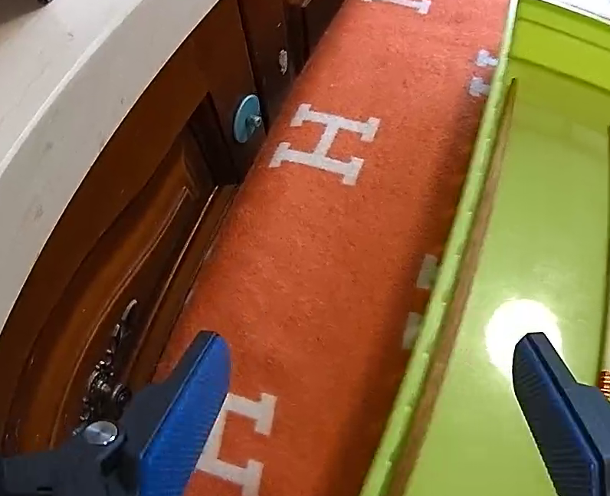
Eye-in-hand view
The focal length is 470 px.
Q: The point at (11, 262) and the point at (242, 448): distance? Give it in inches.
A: 4 inches
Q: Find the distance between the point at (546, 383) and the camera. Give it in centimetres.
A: 9 centimetres
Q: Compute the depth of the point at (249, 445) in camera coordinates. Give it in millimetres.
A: 179 millimetres
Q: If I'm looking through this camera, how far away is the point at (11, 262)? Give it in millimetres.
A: 143 millimetres
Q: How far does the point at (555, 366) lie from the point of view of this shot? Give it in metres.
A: 0.09 metres
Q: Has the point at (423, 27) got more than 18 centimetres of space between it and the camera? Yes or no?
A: Yes
